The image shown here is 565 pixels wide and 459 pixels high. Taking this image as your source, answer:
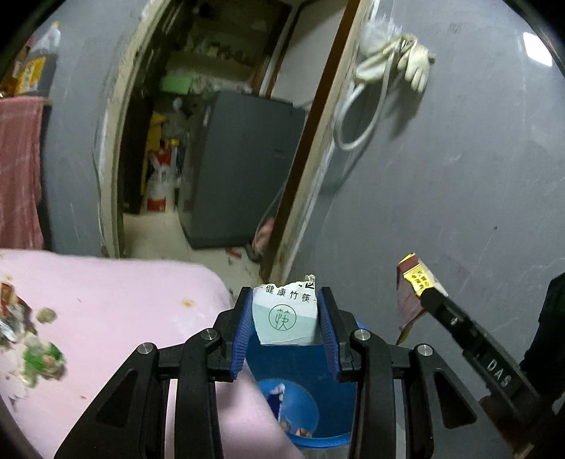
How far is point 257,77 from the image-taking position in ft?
4.78

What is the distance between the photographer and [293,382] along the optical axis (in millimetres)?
476

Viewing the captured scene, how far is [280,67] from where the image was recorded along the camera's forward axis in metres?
1.35

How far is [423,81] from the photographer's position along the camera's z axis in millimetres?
435

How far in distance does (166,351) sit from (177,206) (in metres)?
1.60

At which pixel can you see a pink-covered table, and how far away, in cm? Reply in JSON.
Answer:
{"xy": [117, 311], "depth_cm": 16.1}

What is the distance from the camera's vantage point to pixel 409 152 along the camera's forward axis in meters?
0.57

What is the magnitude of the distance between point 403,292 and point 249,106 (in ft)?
3.24

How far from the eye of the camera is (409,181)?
582 millimetres

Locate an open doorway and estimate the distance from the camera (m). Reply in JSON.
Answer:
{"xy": [212, 141], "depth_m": 0.864}

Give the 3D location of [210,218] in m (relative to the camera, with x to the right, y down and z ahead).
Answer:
(-0.377, -0.101, 1.070)

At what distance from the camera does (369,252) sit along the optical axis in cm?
71.6

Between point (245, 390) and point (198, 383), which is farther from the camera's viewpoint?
point (245, 390)

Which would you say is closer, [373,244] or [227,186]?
[373,244]

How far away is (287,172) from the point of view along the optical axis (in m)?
1.16

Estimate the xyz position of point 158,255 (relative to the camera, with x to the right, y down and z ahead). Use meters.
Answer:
(-0.660, 0.090, 0.995)

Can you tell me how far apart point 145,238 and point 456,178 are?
143.9 cm

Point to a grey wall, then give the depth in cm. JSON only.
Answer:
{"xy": [459, 177], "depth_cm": 43.5}

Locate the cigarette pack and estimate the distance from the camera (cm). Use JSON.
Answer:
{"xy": [411, 293], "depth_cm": 15.5}

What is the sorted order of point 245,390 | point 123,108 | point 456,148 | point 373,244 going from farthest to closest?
point 373,244, point 456,148, point 123,108, point 245,390

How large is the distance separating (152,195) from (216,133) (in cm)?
77.5

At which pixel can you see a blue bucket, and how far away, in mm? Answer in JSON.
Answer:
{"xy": [304, 385], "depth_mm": 464}
